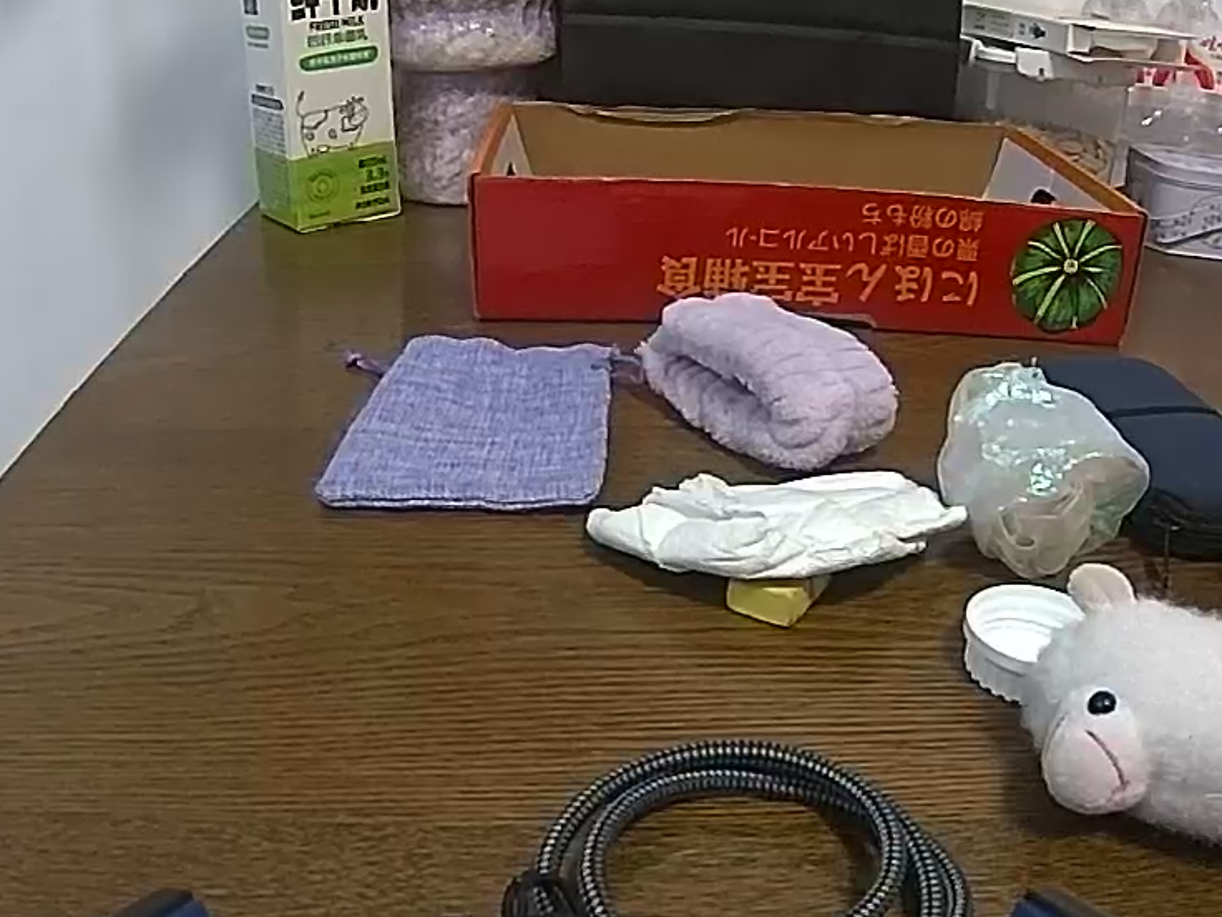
Carrying the flat lilac drawstring pouch to the rolled lilac towel at pixel (766, 386) means a horizontal move to the right in the frame.
Moving the small yellow block at pixel (774, 602) over to the flat lilac drawstring pouch requires a horizontal shift in the frame to the left.
the small yellow block at pixel (774, 602) is the destination; in depth from the camera, the milk carton at pixel (321, 44) goes closer
In image terms, the vertical direction the rolled lilac towel at pixel (766, 386) must move to reach the small yellow block at pixel (774, 602) is down.
direction to move the crumpled white cloth at pixel (766, 520) to reach the flat lilac drawstring pouch, left or right: left
If the robot picked up the small yellow block at pixel (774, 602), it would carry it to the milk carton at pixel (321, 44) by moving it to the left in the frame.
the depth move for the crumpled white cloth at pixel (766, 520) to reach the milk carton at pixel (321, 44), relative to the camera, is farther
the depth move for the flat lilac drawstring pouch to reach the milk carton at pixel (321, 44), relative to the camera, is farther
